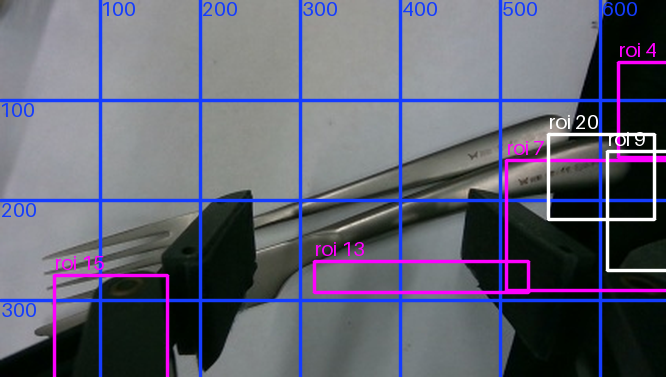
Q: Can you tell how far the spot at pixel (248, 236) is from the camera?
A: ~3.7 inches.
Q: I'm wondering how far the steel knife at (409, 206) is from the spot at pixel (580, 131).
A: ~2.8 inches.
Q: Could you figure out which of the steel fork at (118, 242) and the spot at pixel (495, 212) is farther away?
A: The steel fork at (118, 242).
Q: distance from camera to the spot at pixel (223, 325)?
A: ~3.0 inches.
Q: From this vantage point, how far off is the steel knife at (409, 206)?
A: ~5.1 inches.
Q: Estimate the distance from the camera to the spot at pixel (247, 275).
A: ~3.6 inches.
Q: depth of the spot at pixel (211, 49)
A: ~5.6 inches.
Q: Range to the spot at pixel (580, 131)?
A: ~5.1 inches.
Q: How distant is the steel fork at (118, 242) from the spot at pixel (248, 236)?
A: ~3.2 inches.
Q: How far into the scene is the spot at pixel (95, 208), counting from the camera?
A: ~5.6 inches.
